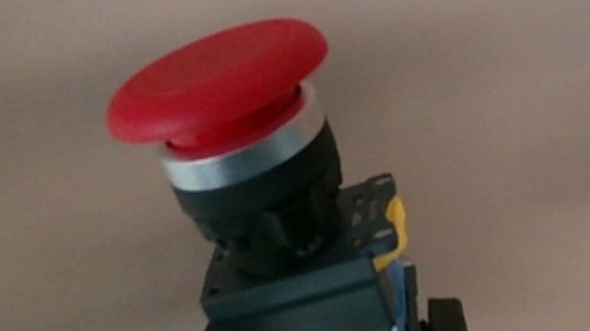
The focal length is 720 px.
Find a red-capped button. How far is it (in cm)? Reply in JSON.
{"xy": [219, 93], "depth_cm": 11.2}
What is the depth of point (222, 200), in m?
0.117
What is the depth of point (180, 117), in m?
0.111
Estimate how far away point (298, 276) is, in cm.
12.1
